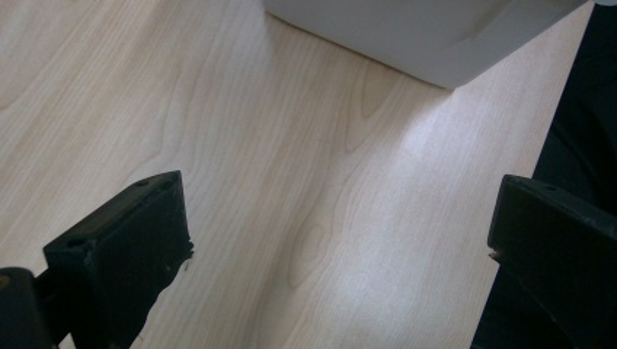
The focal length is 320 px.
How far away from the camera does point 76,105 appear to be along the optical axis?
0.710 ft

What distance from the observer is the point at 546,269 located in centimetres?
7.4

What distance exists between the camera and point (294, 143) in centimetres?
21.9

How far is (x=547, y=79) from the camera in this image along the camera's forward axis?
234mm

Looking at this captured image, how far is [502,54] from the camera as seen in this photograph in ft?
0.551

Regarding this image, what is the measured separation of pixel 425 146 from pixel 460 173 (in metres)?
0.031

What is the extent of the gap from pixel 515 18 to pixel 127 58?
0.777 ft

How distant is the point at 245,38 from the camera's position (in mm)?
227

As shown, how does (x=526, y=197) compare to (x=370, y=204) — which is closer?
(x=526, y=197)

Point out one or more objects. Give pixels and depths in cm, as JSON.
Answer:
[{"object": "white box", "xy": [437, 37], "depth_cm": 17.5}]

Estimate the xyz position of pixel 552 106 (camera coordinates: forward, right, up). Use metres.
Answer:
(0.232, 0.182, 0.050)

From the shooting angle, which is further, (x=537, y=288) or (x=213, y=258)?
(x=213, y=258)

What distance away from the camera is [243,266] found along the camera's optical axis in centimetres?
20.8

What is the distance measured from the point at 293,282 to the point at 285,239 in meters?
0.029

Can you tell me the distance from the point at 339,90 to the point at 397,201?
0.289ft

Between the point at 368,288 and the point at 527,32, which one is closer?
the point at 527,32

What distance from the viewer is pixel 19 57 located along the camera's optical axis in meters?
0.218

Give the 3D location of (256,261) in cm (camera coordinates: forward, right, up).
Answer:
(20.8, -3.3, -5.8)
